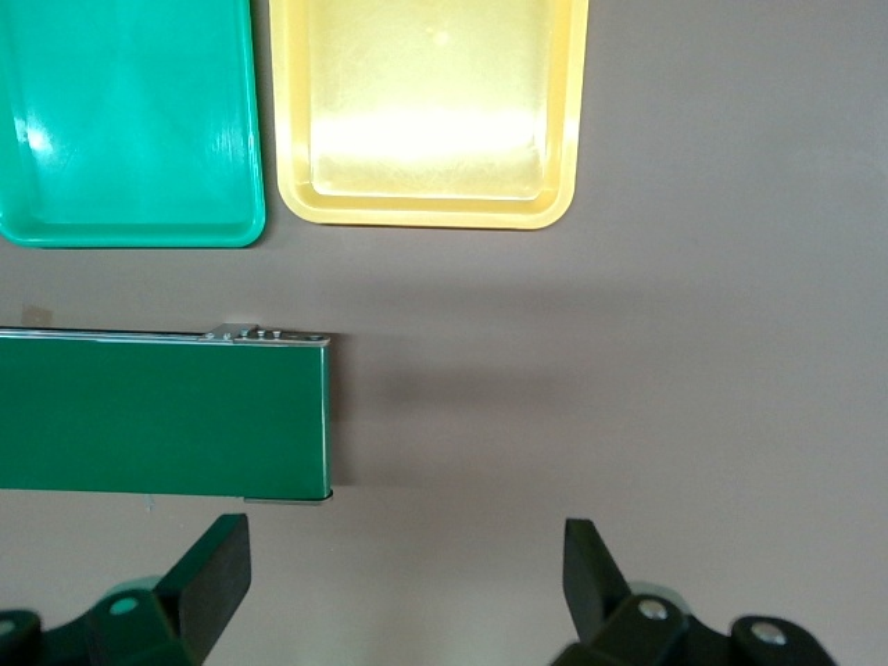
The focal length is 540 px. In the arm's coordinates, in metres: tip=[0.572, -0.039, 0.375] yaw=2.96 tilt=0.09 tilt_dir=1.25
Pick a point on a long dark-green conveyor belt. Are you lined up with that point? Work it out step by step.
Long dark-green conveyor belt: pixel (160, 418)
Spot straight below the gripper: (437, 317)
Offset right in the picture ≈ -0.252 m
Offset up in the picture ≈ -0.078 m
Picture right, in the arm's axes = (cos(yaw), sin(yaw)) = (cos(2.96), sin(2.96)) = (-0.984, 0.181)
Picture up, in the arm's axes = (-sin(yaw), cos(yaw)) = (-0.181, -0.984)
Move = offset right × picture right + offset up × picture up = -0.252 × (-0.984, 0.181) + (-0.078) × (-0.181, -0.984) = (0.262, 0.031) m
Goal = tip + move = (0.572, -0.039) + (0.262, 0.031) = (0.834, -0.008) m
Length of the move = √(0.262² + 0.031²) = 0.264 m
Lined up (within 0.02 m)? 0.264 ≥ 0.02, so no
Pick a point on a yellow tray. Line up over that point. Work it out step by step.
Yellow tray: pixel (432, 113)
Spot straight below the gripper: (437, 317)
Offset right in the picture ≈ -0.001 m
Offset up in the picture ≈ 0.190 m
Picture right, in the arm's axes = (cos(yaw), sin(yaw)) = (cos(2.96), sin(2.96)) = (-0.984, 0.181)
Picture up, in the arm's axes = (-sin(yaw), cos(yaw)) = (-0.181, -0.984)
Move = offset right × picture right + offset up × picture up = -0.001 × (-0.984, 0.181) + 0.190 × (-0.181, -0.984) = (-0.033, -0.187) m
Goal = tip + move = (0.572, -0.039) + (-0.033, -0.187) = (0.539, -0.226) m
Length of the move = √((-0.033)² + (-0.187)²) = 0.190 m
Lined up before moving (within 0.02 m)? 0.190 ≥ 0.02, so no
